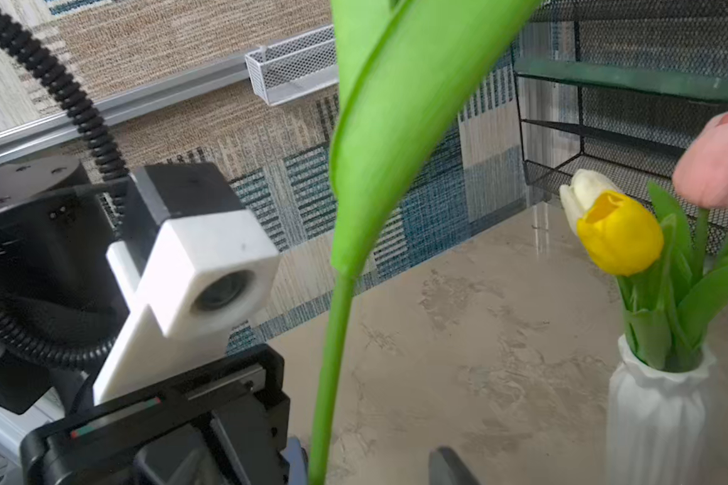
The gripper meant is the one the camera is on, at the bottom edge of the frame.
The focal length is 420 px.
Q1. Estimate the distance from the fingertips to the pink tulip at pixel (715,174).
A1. approx. 251 mm

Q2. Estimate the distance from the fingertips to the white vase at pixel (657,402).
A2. approx. 307 mm

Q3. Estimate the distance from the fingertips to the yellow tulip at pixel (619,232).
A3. approx. 196 mm

